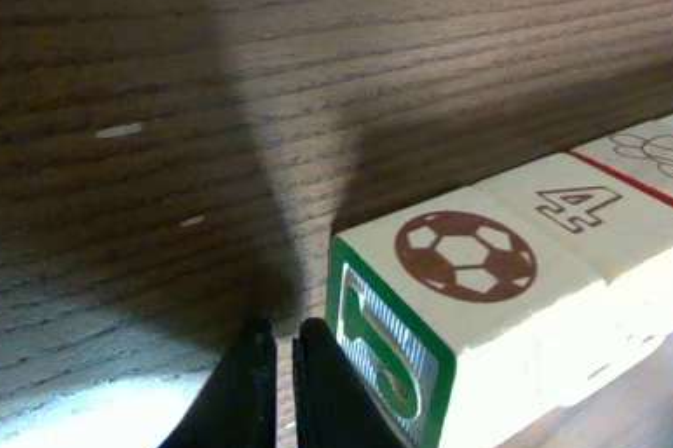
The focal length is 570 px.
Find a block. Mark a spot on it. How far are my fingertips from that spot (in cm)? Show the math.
Where the fingertips would meet: at (280, 345), depth: about 9.5 cm
Block: at (457, 285), depth: about 8.3 cm
Forward = object depth - fingertip depth = 8.3 - 9.5 = -1.2 cm
Right of the fingertips: about 2.6 cm
Down from the fingertips: about -1.3 cm
Distance = sqrt(forward^2 + right^2 + down^2) = sqrt((-1.2)^2 + 2.6^2 + (-1.3)^2) = 3.1 cm
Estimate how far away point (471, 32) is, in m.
0.091
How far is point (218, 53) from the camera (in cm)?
7.0
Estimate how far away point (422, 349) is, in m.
0.078
